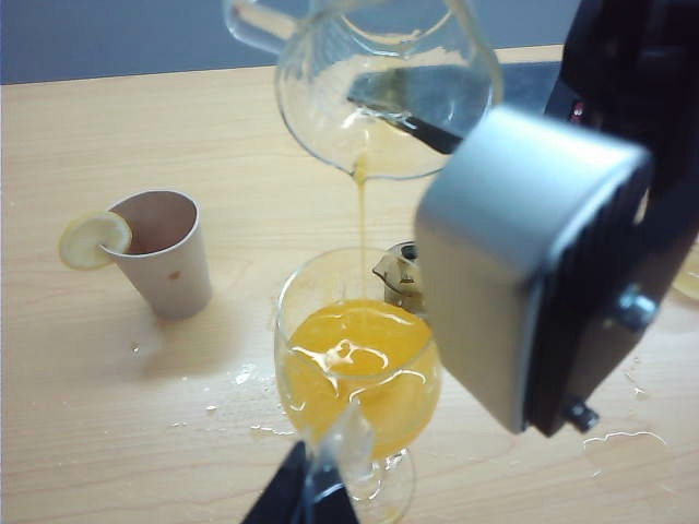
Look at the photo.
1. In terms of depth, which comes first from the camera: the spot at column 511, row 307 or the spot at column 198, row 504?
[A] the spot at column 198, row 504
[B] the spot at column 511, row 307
[B]
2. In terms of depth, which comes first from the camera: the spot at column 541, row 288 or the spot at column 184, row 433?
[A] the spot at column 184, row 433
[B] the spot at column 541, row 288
[B]
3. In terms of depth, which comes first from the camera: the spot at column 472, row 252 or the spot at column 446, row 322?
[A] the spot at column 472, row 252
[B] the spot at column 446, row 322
[A]
